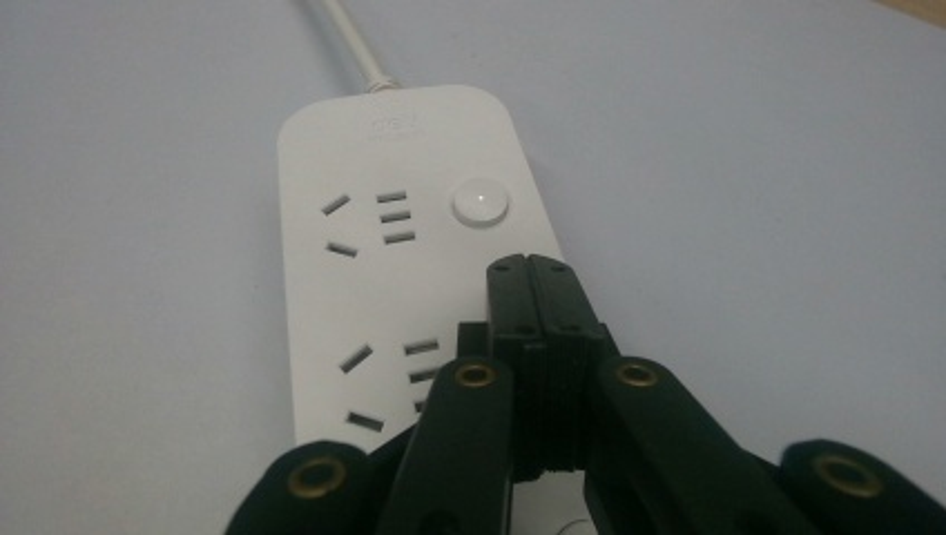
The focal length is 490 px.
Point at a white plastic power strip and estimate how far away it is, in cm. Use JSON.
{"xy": [413, 290], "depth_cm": 11.2}
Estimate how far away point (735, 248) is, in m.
0.162
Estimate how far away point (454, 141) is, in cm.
13.5
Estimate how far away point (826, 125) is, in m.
0.195
